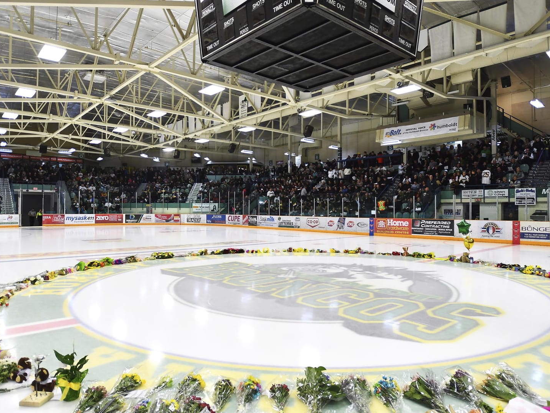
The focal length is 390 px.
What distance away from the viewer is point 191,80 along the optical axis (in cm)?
2260

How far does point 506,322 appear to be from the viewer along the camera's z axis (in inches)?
189

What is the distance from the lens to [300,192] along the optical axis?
1167 inches

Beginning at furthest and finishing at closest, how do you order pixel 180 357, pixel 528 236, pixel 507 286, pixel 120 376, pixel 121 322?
pixel 528 236, pixel 507 286, pixel 121 322, pixel 180 357, pixel 120 376

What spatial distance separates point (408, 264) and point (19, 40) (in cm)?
1946

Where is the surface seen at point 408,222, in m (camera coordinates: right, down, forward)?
(7.04, 0.85, 20.07)

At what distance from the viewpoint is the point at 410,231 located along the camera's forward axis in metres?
20.0

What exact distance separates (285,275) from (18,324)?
4768 millimetres

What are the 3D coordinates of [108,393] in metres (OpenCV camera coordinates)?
(-1.27, 1.42, 2.97)

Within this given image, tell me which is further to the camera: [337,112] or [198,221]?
[198,221]

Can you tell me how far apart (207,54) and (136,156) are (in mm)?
40592

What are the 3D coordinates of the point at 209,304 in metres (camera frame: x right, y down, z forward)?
(-0.97, 1.46, 5.76)

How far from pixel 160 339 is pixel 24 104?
105 feet

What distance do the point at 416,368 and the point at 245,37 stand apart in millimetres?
4795

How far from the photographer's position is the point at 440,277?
8.00 m

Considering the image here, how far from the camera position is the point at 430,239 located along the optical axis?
18894 mm

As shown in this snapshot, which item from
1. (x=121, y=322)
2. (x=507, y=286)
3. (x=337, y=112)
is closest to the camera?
(x=121, y=322)

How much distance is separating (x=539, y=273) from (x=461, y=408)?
6.92m

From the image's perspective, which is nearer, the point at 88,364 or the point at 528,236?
the point at 88,364

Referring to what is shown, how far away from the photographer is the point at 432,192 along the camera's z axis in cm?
1939

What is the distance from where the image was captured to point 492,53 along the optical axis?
13.2 m

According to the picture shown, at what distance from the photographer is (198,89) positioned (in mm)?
24573
